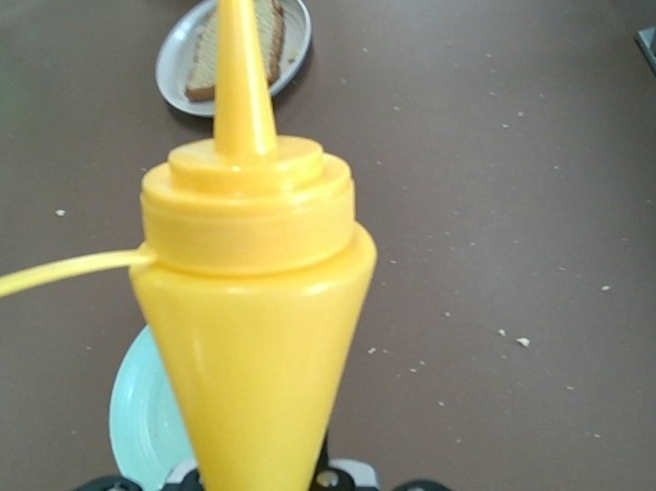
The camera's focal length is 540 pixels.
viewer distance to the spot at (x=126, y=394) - 48.9 centimeters
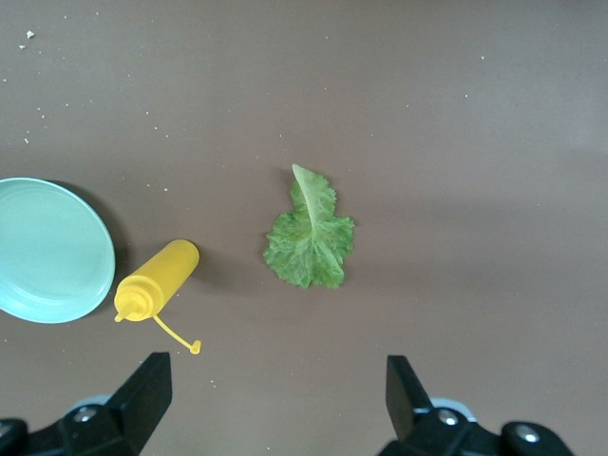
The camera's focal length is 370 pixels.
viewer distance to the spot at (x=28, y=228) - 48.1 centimeters
